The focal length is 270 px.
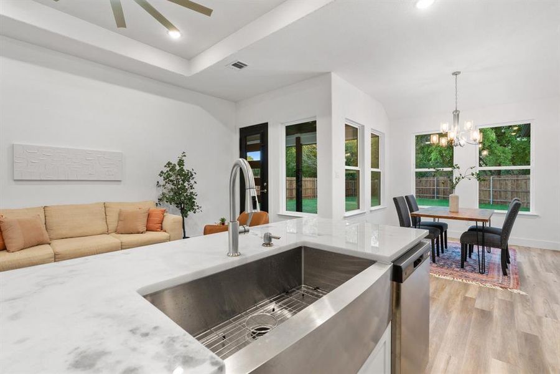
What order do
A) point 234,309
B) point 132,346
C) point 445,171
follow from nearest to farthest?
1. point 132,346
2. point 234,309
3. point 445,171

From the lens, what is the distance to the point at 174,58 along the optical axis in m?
4.00

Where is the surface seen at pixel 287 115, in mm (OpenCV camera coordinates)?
(121, -1214, 4566)

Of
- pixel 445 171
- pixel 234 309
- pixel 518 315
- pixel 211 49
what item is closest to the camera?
pixel 234 309

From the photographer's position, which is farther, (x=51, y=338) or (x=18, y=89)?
(x=18, y=89)

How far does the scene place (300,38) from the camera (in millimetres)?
3033

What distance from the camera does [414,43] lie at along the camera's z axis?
3.13 m

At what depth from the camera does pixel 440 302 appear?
2578mm

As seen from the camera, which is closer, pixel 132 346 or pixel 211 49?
pixel 132 346

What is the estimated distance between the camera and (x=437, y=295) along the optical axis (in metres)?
2.72

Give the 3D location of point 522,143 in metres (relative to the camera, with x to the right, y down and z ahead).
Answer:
(4.27, -0.77, 4.75)

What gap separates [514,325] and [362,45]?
3.09 meters

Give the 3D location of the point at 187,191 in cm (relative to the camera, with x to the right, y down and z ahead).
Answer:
(-147, 7, 430)

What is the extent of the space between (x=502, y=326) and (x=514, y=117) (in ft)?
13.8

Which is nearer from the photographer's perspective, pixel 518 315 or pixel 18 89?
pixel 518 315

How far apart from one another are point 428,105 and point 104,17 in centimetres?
533

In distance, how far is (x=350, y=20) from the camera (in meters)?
2.69

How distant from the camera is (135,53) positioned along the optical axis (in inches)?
141

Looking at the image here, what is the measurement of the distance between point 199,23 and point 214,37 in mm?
327

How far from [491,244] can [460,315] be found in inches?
55.5

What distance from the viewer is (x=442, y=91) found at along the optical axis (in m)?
4.71

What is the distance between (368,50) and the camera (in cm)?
330

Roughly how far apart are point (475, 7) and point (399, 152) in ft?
11.9
